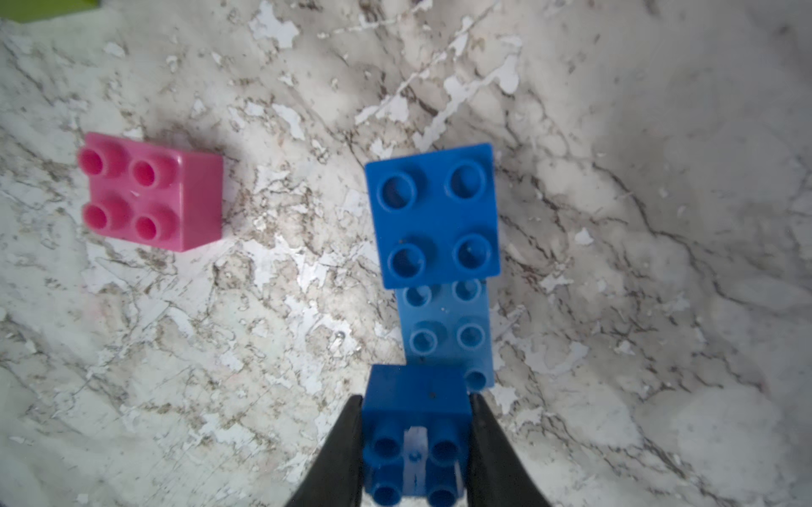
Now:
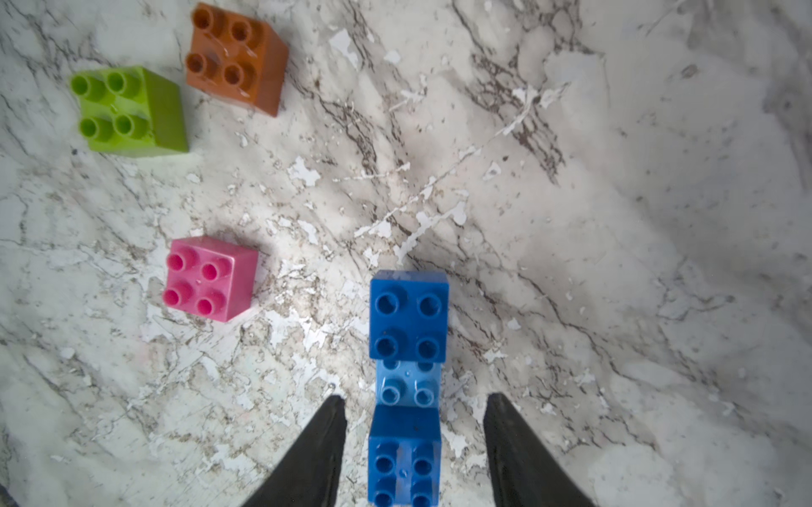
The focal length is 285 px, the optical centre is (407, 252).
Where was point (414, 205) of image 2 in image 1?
[441, 66]
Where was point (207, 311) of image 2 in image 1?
[151, 234]
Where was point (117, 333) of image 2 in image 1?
[54, 285]
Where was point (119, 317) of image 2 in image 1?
[53, 263]
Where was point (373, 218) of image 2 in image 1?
[381, 93]
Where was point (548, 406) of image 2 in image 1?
[625, 344]
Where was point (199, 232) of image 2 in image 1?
[137, 134]
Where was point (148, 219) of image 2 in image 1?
[62, 120]
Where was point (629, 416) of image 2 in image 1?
[731, 351]
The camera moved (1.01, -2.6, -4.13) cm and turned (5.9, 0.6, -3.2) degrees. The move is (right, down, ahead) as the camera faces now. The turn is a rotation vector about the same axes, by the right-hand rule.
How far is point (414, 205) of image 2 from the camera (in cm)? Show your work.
Match in image 1: (441, 66)
Lens distortion: small, but non-square pixels can throw off triangulation
Depth ≈ 14.5 cm
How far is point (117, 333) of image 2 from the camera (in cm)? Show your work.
Match in image 1: (54, 285)
Lens distortion: small
Corrected for the turn = (54, 285) rotated by (-5.9, -0.6, 3.2) degrees = (39, 295)
Disparity in x = 39 − 117 = -78 px
Pixels from centre = 39 − 407 = -368 px
Depth = (focal length × move right − pixels from centre × move ahead) / disparity = (285 × 1.01 − (-368) × (-4.13)) / (-78) = (287.85 − 1519.84) / (-78) = -1231.99 / (-78) = 15.8 cm
